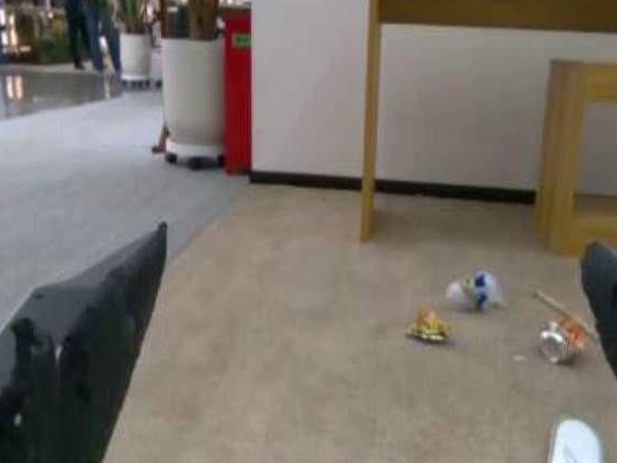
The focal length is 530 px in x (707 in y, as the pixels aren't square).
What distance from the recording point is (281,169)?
228.1 centimetres

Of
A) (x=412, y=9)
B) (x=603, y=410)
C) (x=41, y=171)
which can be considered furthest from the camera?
(x=41, y=171)

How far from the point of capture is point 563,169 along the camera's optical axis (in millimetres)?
1634

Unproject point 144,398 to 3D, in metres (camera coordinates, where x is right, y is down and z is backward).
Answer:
(-0.288, 0.222, -0.941)

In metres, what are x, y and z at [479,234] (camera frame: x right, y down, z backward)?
(0.586, 0.009, -1.790)

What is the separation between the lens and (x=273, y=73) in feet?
7.299

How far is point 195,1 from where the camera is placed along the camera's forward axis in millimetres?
2499

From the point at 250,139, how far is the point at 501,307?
140.7 cm

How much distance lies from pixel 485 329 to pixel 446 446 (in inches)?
15.84

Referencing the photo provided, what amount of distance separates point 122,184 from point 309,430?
165.2 cm

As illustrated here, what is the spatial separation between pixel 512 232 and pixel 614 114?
26.32 inches

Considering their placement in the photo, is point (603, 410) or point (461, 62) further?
point (461, 62)

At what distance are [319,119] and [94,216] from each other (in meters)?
0.922

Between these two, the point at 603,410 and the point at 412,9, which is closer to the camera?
the point at 603,410

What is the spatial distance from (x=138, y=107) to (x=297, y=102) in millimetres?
2507

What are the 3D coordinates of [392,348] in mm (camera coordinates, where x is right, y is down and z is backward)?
(180, 186, -1110)

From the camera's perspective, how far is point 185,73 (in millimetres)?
2427

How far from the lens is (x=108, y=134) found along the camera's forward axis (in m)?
3.323

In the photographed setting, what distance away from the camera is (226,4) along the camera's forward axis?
93.27 inches

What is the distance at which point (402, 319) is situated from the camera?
4.010 ft

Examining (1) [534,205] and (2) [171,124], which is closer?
(1) [534,205]

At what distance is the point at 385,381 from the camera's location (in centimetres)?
99.4

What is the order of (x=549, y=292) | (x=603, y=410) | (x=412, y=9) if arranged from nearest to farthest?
(x=603, y=410), (x=549, y=292), (x=412, y=9)
